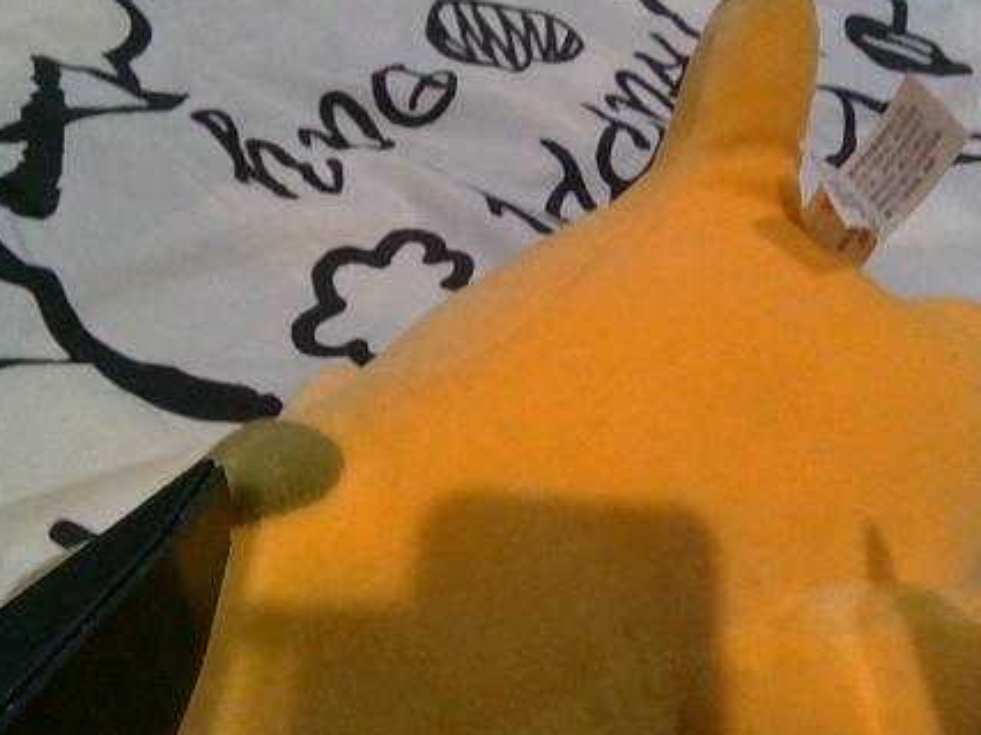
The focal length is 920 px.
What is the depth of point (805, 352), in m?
0.165
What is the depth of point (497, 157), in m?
0.389
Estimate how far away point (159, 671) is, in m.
0.085
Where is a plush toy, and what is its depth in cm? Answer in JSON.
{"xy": [635, 554], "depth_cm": 13.4}
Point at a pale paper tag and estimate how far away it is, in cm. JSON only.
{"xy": [858, 205], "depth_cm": 19.6}
